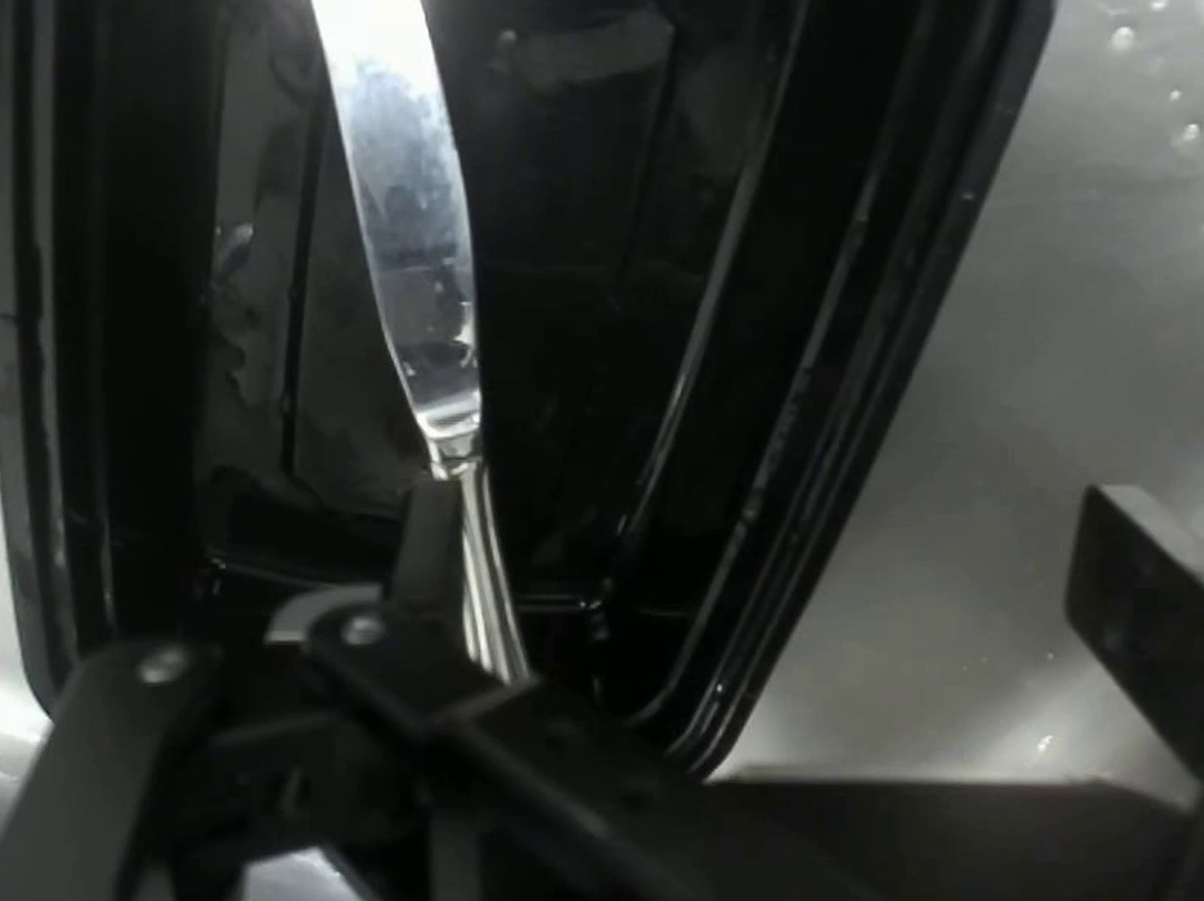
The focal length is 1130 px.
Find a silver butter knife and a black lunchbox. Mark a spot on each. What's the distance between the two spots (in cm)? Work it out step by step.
Silver butter knife: at (408, 173), depth ≈ 19.9 cm
Black lunchbox: at (891, 157), depth ≈ 18.4 cm
Difference in the image plane ≈ 8.1 cm
Depth difference = 19.9 - 18.4 = 1.5 cm
Straight-line distance = sqrt(difference in the image plane^2 + depth difference^2) = sqrt(8.1^2 + 1.5^2) = 8.2 cm
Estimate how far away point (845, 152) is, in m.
0.20
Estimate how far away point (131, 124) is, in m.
0.19
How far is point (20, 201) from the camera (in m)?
0.17
